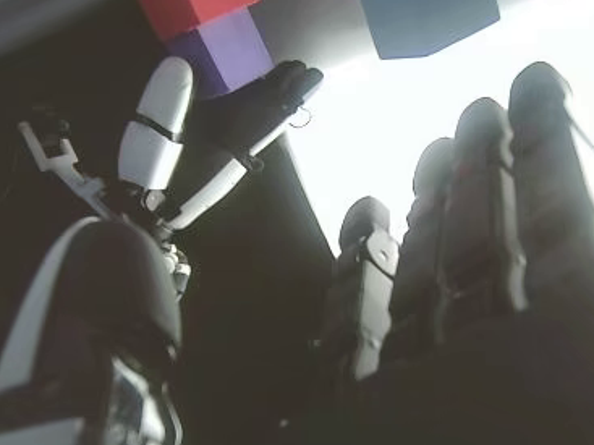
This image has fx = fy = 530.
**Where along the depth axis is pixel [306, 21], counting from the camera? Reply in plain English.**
Relative to the camera, pixel [306, 21] sits at a depth of 62.7 cm.

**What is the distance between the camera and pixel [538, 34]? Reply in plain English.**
The picture puts pixel [538, 34] at a depth of 46.0 cm.

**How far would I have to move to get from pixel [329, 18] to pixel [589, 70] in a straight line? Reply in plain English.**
The real-world distance between pixel [329, 18] and pixel [589, 70] is approximately 28.1 cm.

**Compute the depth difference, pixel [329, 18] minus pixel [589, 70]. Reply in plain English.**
Behind pixel [589, 70], at a greater camera distance, sits pixel [329, 18], by 16.2 cm.

